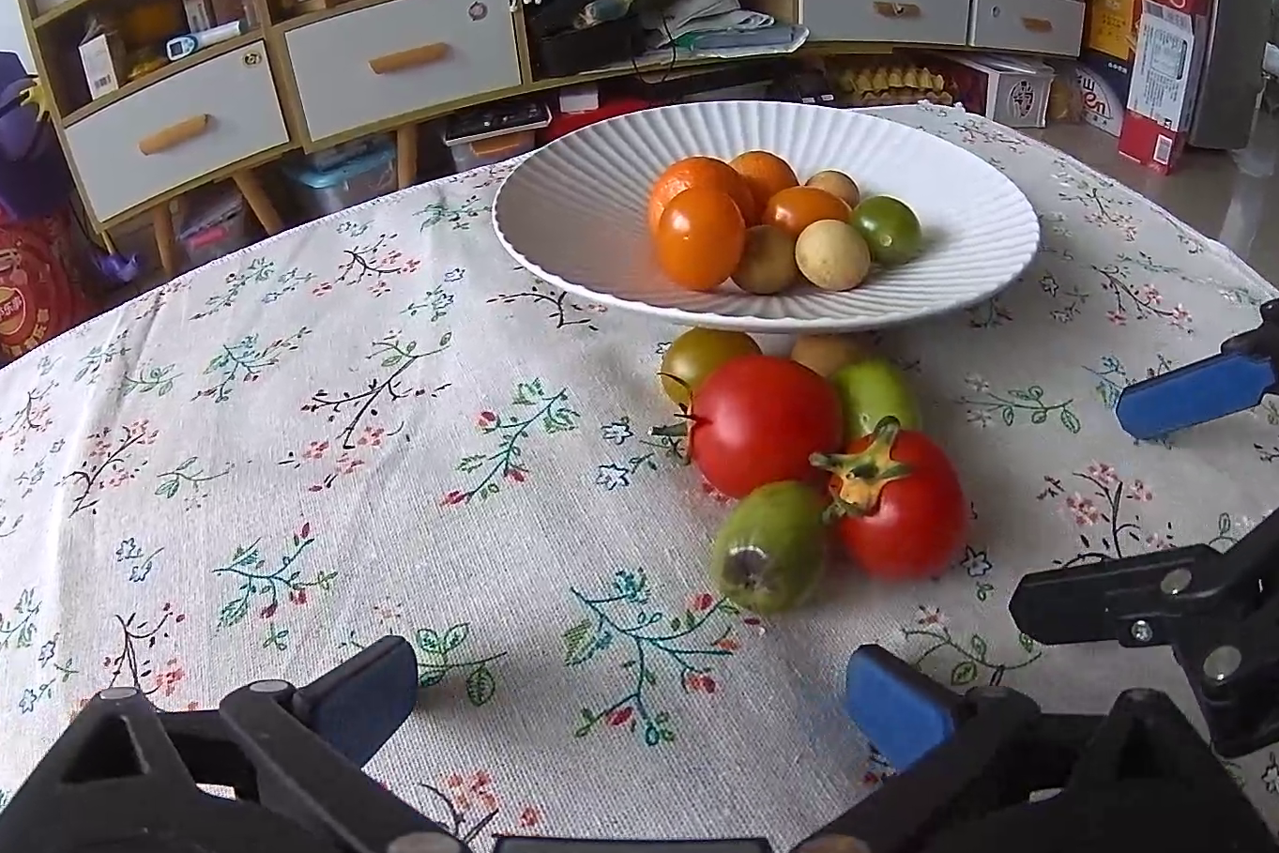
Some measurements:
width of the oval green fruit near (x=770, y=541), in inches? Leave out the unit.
1.0
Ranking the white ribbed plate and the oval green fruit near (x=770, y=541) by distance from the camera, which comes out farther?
white ribbed plate
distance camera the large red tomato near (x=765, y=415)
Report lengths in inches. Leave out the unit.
6.8
